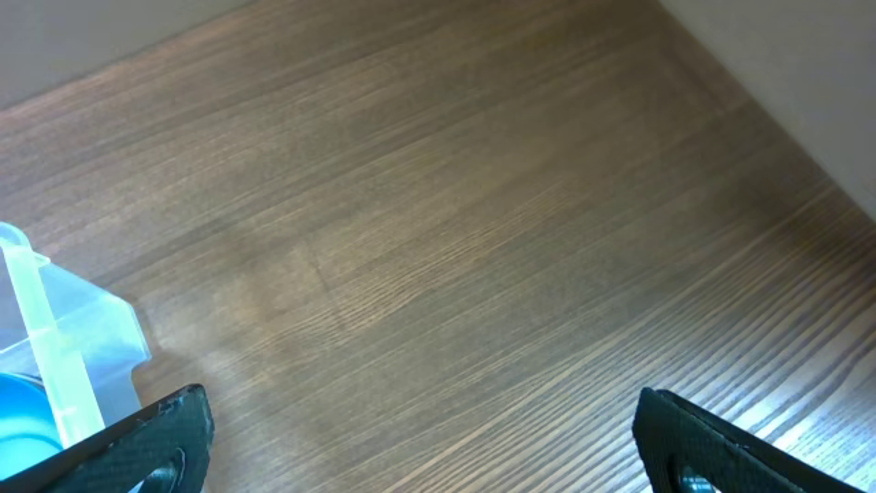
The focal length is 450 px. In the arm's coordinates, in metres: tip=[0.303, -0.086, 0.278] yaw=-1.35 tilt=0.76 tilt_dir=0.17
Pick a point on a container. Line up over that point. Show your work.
Container: at (80, 315)
Spot straight below the gripper: (418, 401)
Gap right in the image ~ -0.235 m
Gap up in the image ~ 0.053 m
Image right, in the arm's axes = (cos(yaw), sin(yaw)) = (cos(-1.35), sin(-1.35)) = (0.219, -0.976)
Image up, in the arm's axes = (-sin(yaw), cos(yaw)) = (0.976, 0.219)
Move = gap right * image right + gap up * image up = -0.235 * (0.219, -0.976) + 0.053 * (0.976, 0.219) = (0.000, 0.241) m
Target = tip + move = (0.303, -0.086) + (0.000, 0.241) = (0.303, 0.155) m
Distance to move = sqrt(0.000**2 + 0.241**2) = 0.241 m
Lined up already (within 0.02 m)? 0.241 >= 0.02, so no
